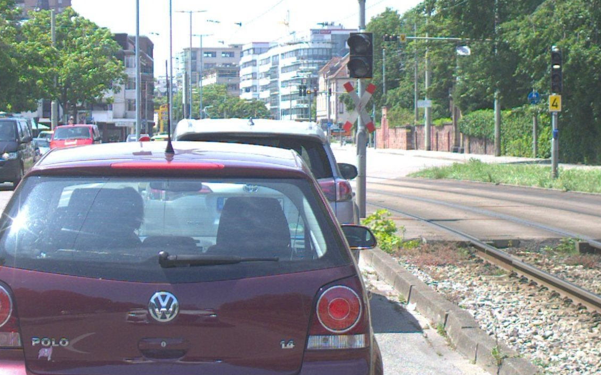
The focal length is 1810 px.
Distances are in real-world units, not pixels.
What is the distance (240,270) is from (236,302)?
0.12 meters

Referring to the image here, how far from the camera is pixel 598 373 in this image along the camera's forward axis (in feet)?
38.2

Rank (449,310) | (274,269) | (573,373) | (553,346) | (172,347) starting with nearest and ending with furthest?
(172,347)
(274,269)
(573,373)
(553,346)
(449,310)

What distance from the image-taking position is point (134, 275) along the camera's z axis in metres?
6.37

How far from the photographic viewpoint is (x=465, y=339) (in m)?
14.0

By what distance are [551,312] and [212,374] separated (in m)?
9.72

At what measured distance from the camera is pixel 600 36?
67153 mm

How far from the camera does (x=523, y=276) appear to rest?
19.5m

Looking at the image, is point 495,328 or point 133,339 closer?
point 133,339

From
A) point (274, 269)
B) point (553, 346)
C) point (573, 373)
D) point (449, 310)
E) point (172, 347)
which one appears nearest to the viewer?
point (172, 347)

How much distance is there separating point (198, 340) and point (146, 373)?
21 cm

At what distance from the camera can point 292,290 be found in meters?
6.32

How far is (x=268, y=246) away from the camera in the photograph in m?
6.69

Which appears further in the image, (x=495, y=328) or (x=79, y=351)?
(x=495, y=328)

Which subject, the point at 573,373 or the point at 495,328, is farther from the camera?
the point at 495,328

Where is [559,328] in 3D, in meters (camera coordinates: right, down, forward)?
(2.06, 1.11, 14.50)

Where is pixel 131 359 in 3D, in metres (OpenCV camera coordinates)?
(-0.58, 0.59, 6.23)

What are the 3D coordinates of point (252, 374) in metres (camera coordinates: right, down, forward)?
(-0.17, 0.64, 6.27)

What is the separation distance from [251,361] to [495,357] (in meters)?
6.17

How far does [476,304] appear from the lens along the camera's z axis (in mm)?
15756

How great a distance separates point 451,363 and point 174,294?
21.8ft

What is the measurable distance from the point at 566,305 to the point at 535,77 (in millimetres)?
63583

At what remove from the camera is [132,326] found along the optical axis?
6265mm
